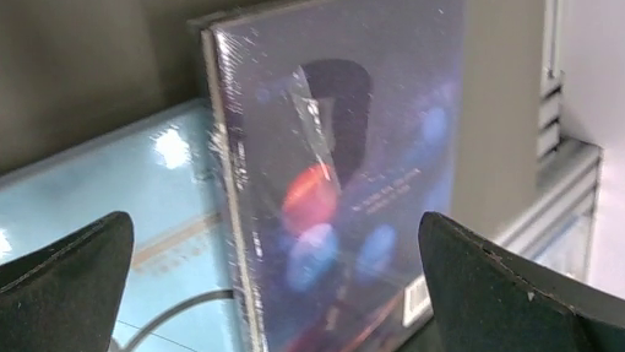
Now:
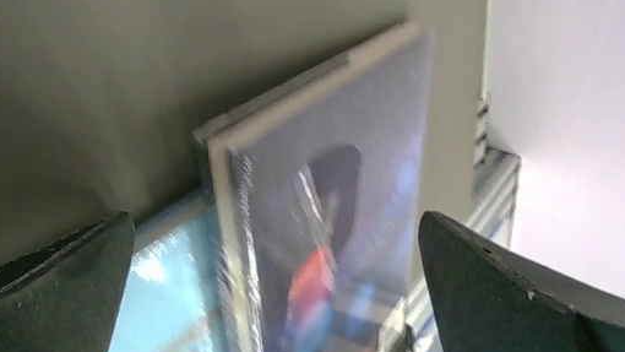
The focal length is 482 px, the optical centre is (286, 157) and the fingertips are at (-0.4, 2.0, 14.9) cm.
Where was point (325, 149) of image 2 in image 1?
[324, 57]
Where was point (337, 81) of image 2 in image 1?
out of view
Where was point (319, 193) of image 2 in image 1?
[316, 101]
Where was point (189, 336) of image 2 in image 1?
[187, 234]
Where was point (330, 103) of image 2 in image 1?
[331, 12]
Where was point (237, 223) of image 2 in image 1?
[224, 109]
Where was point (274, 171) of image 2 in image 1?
[262, 62]
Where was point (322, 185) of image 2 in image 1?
[321, 94]
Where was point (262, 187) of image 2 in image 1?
[249, 75]
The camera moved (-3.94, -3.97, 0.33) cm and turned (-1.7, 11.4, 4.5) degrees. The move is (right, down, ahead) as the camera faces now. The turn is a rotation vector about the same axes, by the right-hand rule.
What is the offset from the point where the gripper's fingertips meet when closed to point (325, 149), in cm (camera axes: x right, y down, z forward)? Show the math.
In image 1: (324, 57)
Lens distortion: small
With the camera's turn undone = (324, 57) rotated by (1.7, -11.4, -4.5) degrees = (219, 42)
Shift in y = 42 − 149 = -107 px
Pixels from centre = 42 − 157 = -115 px
Depth = (focal length × move down − pixels from centre × move ahead) / shift = (482 × (-3.97) − (-115) × 0.33) / (-107) = (-1913.54 − (-37.95)) / (-107) = -1875.59 / (-107) = 17.5 cm
Right of the camera = (x − centre x) × depth / focal length = (325 − 286) × 17.5 / 482 = 1.4 cm
Down from the camera = (y − centre y) × depth / focal length = (149 − 157) × 17.5 / 482 = -0.3 cm
Offset = (right, down, depth) − fingertips = (1.4, -0.3, 17.5) − (-0.4, 2.0, 14.9) = (1.8, -2.3, 2.6) cm
Between the fingers? no
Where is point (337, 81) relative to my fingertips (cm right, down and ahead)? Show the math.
In image 1: out of view, so can't triangulate
Depth by eye ≈ 17.9 cm
Right of the camera = (x − centre x) × depth / focal length = (337 − 286) × 17.9 / 482 = 1.9 cm
Down from the camera = (y − centre y) × depth / focal length = (81 − 157) × 17.9 / 482 = -2.8 cm
Offset = (right, down, depth) − fingertips = (1.9, -2.8, 17.9) − (-0.4, 2.0, 14.9) = (2.3, -4.8, 3.0) cm
Between the fingers? no
